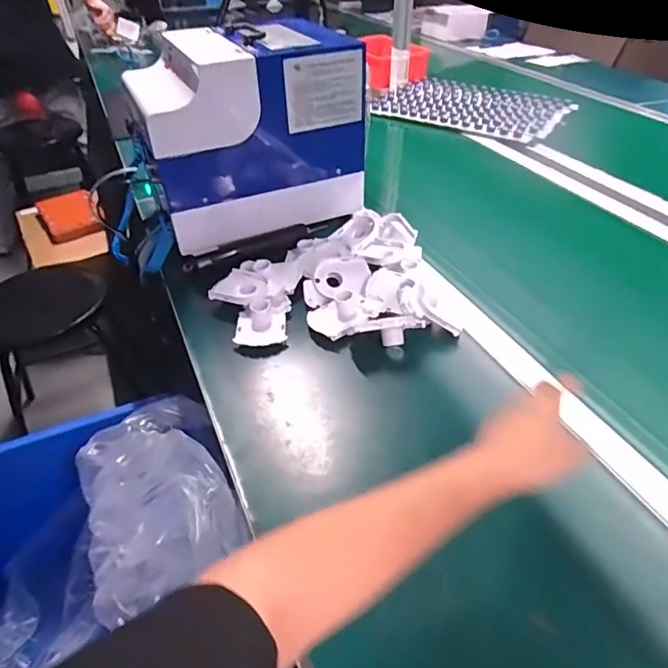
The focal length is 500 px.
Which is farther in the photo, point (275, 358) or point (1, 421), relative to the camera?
point (1, 421)

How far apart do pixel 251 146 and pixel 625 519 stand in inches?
32.45

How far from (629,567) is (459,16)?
1881 millimetres

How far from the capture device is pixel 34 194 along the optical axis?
1927 millimetres

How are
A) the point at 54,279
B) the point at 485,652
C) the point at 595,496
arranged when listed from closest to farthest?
the point at 485,652, the point at 595,496, the point at 54,279

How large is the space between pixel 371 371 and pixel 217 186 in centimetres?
48.9

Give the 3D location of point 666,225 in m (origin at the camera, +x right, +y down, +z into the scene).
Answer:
(0.587, -0.192, 0.876)

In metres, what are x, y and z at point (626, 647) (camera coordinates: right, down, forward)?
(0.225, 0.241, 0.382)

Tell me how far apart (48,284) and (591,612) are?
4.435ft

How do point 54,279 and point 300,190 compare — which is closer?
point 300,190

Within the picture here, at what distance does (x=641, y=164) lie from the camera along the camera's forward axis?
1.150 meters

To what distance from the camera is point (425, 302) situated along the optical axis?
65.1 cm

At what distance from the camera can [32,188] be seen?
190.5 cm

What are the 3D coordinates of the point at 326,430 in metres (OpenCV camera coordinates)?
(-0.008, 0.111, 0.571)

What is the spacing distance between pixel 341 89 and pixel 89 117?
4.855ft

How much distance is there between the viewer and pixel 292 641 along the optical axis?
295mm

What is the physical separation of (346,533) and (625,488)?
1.066 ft

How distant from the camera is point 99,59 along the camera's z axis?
1.797 m

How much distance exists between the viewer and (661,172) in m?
1.140

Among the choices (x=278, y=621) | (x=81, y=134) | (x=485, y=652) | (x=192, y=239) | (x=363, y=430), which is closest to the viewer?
(x=278, y=621)

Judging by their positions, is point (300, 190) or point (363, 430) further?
point (300, 190)

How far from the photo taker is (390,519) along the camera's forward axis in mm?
349

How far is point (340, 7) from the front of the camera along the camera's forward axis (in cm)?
220.5
